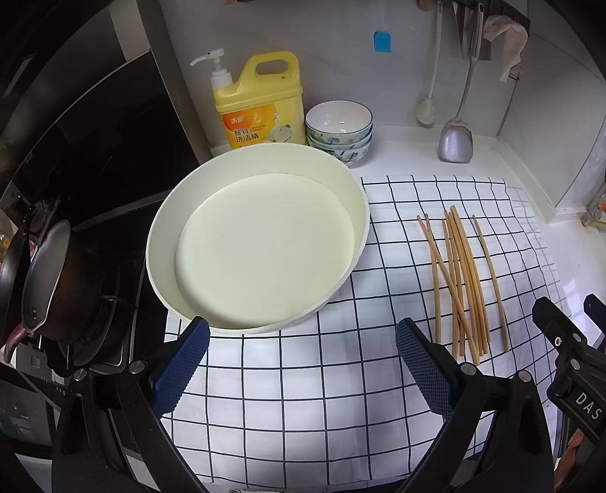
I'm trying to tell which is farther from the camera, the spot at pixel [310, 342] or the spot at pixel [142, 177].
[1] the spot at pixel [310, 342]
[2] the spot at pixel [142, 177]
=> 2
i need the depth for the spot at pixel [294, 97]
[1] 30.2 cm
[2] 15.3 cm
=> 1
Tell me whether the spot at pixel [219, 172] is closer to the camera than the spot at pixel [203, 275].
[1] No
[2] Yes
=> 1
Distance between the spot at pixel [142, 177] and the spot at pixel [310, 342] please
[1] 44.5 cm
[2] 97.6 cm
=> 1
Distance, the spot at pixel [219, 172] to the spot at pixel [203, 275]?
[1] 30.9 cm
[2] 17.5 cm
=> 2
